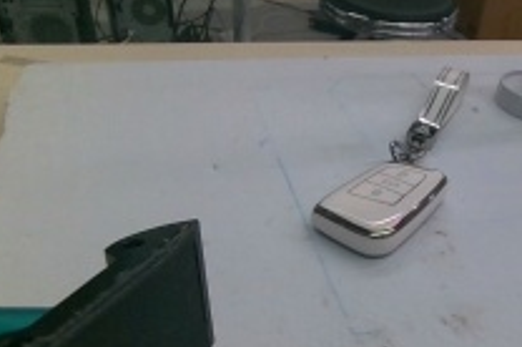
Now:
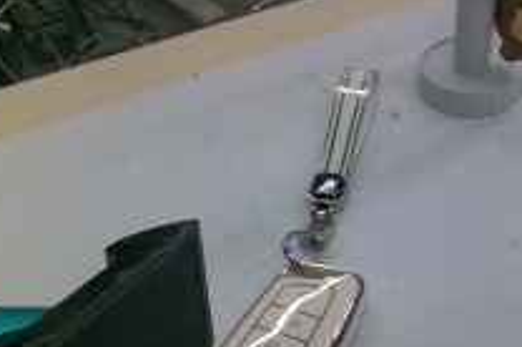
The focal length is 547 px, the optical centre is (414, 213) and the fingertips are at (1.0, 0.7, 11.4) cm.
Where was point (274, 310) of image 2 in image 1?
[380, 176]
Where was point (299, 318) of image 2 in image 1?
[399, 183]
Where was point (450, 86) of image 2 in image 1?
out of view
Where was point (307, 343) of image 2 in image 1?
[404, 195]
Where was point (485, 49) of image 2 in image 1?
out of view
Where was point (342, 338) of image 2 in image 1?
[430, 200]
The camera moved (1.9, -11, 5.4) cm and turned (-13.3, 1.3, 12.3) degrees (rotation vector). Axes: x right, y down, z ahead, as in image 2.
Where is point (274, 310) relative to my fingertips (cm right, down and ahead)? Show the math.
In image 1: (380, 176)
Lens distortion: small
With the camera's turn undone = (380, 176) rotated by (13.3, -1.3, -12.3) degrees = (344, 55)
Disparity in y = 55 - 310 = -255 px
Pixels from centre = 55 - 213 = -158 px
Depth = (focal length * move down - pixels from centre * move ahead) / disparity = (547 * (-11) - (-158) * 5.4) / (-255) = (-6017 - (-853.2)) / (-255) = -5163.8 / (-255) = 20.3 cm
Right of the camera = (x - centre x) * depth / focal length = (274 - 414) * 20.3 / 547 = -5.2 cm
Down from the camera = (y - centre y) * depth / focal length = (310 - 213) * 20.3 / 547 = 3.6 cm
From the fingertips = (right, down, depth) - fingertips = (-5.2, 3.6, 20.3) - (1.0, 0.7, 11.4) = (-6.2, 2.9, 8.9) cm
If I closed now, would that point be between the fingertips? no
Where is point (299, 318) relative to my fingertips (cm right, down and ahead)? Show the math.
In image 1: (399, 183)
Lens distortion: small
With the camera's turn undone = (399, 183) rotated by (13.3, -1.3, -12.3) degrees = (365, 58)
Disparity in y = 58 - 318 = -260 px
Pixels from centre = 58 - 213 = -155 px
Depth = (focal length * move down - pixels from centre * move ahead) / disparity = (547 * (-11) - (-155) * 5.4) / (-260) = (-6017 - (-837)) / (-260) = -5180 / (-260) = 19.9 cm
Right of the camera = (x - centre x) * depth / focal length = (299 - 414) * 19.9 / 547 = -4.2 cm
Down from the camera = (y - centre y) * depth / focal length = (318 - 213) * 19.9 / 547 = 3.8 cm
From the fingertips = (right, down, depth) - fingertips = (-4.2, 3.8, 19.9) - (1.0, 0.7, 11.4) = (-5.2, 3.1, 8.5) cm
If I closed now, would that point be between the fingertips? no
